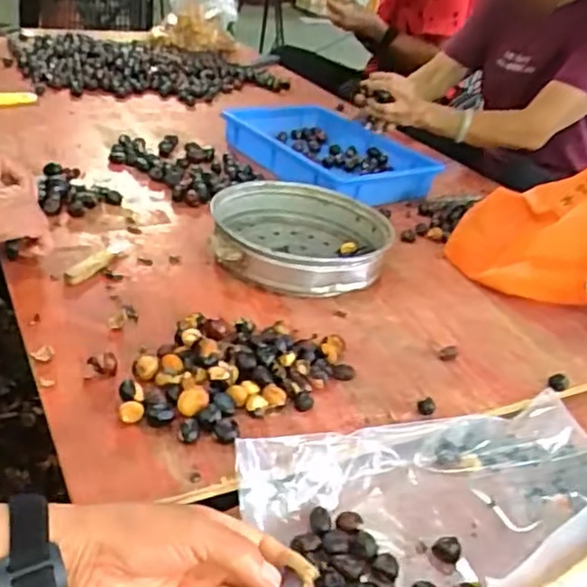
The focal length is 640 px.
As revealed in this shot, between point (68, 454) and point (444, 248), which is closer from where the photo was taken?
point (68, 454)

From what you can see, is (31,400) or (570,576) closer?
(570,576)

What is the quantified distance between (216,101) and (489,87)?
648mm

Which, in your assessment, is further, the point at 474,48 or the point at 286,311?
the point at 474,48

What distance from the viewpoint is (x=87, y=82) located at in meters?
1.534

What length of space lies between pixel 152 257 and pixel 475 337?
0.425 metres

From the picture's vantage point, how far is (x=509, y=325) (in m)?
0.835

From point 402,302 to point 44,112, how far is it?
2.886 feet

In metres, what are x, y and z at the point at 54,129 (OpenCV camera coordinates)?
(-0.461, -0.316, 1.225)

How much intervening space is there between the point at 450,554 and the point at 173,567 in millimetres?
273

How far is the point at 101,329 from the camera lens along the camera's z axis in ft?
2.200

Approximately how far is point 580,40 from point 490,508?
1064 millimetres

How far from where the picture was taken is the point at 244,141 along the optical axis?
1.242 m

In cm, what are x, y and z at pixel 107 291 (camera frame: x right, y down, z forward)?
(-22.3, -0.2, 75.6)

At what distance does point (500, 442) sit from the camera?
63.8cm

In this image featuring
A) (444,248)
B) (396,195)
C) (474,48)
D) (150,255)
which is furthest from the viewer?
(474,48)

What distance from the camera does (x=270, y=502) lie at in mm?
539

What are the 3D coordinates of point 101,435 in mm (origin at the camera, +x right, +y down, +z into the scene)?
(-167, 124, 543)

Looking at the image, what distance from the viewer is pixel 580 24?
131.6 centimetres

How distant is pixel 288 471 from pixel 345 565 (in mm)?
95

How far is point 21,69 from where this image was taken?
1.541 meters

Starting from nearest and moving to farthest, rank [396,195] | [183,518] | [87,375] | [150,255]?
1. [183,518]
2. [87,375]
3. [150,255]
4. [396,195]

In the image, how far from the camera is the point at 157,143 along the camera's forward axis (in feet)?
4.087
